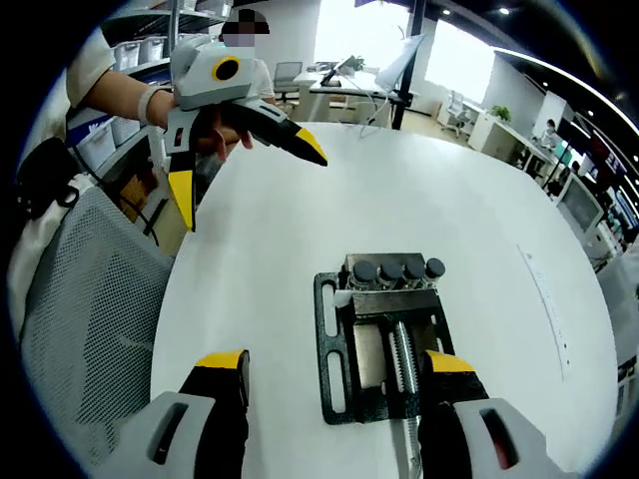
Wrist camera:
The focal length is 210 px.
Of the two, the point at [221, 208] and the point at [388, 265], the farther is the point at [221, 208].
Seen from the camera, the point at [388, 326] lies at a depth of 0.16m.
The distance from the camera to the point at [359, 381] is 0.14m.
